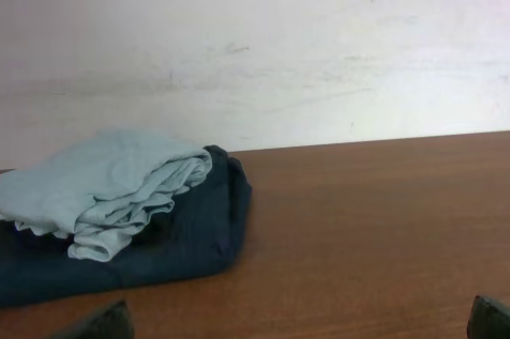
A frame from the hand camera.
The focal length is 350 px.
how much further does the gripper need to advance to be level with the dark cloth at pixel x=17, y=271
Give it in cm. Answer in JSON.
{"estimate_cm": 17.8}
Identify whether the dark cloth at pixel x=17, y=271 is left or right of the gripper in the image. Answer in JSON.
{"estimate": "left"}
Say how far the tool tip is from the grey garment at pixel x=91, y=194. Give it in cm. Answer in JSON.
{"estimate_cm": 30.2}
